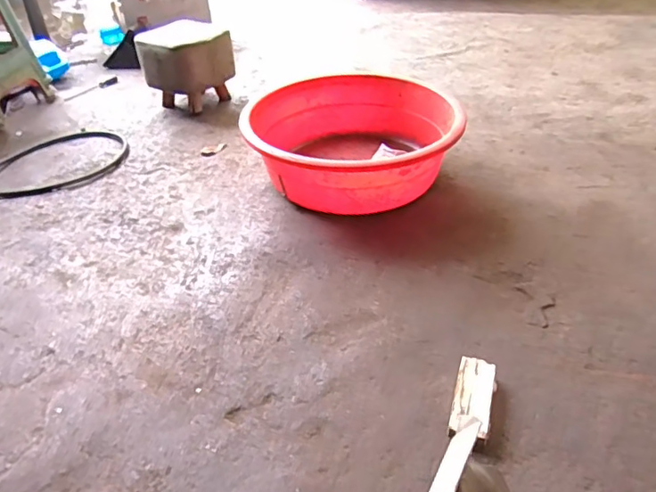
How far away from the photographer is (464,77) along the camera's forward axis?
2026mm

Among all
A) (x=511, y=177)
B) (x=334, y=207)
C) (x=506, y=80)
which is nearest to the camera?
(x=334, y=207)

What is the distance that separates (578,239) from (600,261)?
0.09m

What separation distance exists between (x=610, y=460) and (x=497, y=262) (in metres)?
0.47

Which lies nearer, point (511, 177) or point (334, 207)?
point (334, 207)

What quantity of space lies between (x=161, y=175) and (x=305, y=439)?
997mm

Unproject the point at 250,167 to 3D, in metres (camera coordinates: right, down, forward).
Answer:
(-0.226, -0.232, 1.591)

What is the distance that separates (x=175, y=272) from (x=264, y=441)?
498 millimetres

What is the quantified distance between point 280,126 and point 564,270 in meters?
0.89

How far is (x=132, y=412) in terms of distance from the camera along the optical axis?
934 mm

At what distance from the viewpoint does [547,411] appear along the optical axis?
2.920 ft

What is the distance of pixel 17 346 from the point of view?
41.79 inches

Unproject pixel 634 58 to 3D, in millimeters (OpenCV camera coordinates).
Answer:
(1152, -706, 2039)

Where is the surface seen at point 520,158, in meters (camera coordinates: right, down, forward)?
(0.548, -0.250, 1.545)

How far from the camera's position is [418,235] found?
1.28m

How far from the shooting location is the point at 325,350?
1025mm

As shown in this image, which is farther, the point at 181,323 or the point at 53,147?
the point at 53,147

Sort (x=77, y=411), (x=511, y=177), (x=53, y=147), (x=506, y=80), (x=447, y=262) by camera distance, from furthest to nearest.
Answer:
(x=506, y=80), (x=53, y=147), (x=511, y=177), (x=447, y=262), (x=77, y=411)

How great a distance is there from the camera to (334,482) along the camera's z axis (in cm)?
81.7

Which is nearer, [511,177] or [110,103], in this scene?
[511,177]

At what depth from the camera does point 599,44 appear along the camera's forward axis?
7.134 feet

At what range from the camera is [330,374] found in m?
0.98

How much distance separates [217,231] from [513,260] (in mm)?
704
